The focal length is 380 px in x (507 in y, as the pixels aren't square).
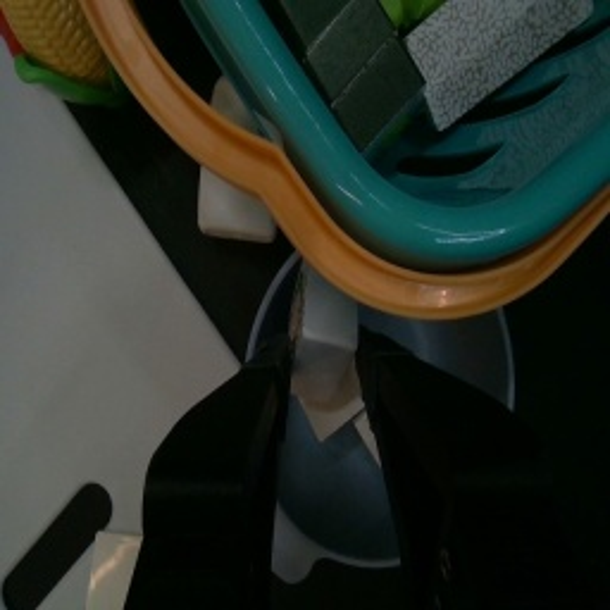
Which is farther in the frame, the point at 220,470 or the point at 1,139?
the point at 1,139

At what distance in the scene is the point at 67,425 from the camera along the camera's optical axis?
0.651 feet

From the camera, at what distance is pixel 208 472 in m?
0.073

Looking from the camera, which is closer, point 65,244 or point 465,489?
point 465,489

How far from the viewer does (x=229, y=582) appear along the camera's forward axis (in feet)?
0.219

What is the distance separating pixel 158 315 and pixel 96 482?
0.076 m

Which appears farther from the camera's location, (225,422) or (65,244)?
(65,244)

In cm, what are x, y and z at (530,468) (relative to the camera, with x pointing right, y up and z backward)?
(4.3, -2.4, -7.2)

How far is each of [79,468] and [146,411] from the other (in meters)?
0.044

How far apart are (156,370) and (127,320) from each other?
2.5 cm

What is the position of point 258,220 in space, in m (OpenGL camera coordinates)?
(-0.021, 0.027, -0.163)

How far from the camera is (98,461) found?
199 mm

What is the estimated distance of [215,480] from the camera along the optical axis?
0.235ft

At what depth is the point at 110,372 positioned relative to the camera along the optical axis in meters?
0.198

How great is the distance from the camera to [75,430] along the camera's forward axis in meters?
0.198

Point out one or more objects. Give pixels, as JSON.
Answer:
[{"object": "grey bowl", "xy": [358, 477]}, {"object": "teal basket", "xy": [418, 179]}]

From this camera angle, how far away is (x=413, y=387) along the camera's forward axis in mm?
96

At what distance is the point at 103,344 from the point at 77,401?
0.027 metres
